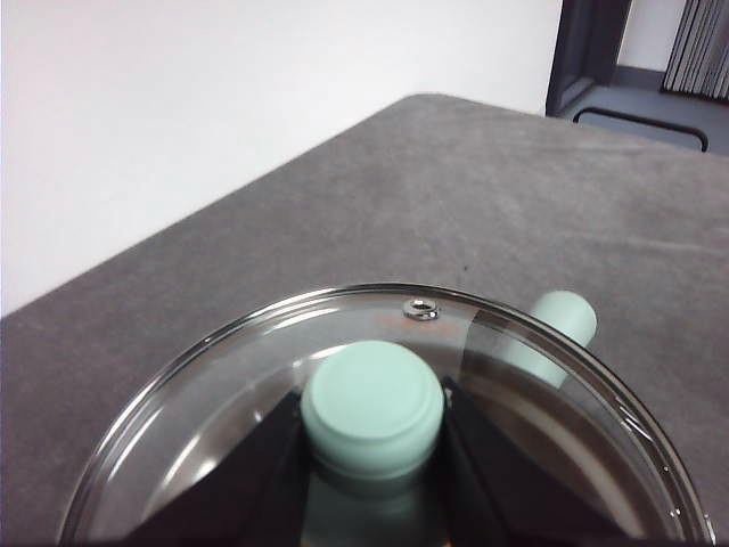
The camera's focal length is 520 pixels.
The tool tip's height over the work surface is 8 inches.
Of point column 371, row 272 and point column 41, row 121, point column 41, row 121 is higher.
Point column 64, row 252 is 1 inch above the work surface.
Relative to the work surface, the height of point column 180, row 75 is 5 inches.
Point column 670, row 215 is 0 inches above the work surface.
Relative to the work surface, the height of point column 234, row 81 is 5 inches.
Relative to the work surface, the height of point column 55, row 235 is 2 inches.
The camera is 12 inches above the work surface.
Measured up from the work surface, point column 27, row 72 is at 7 inches.
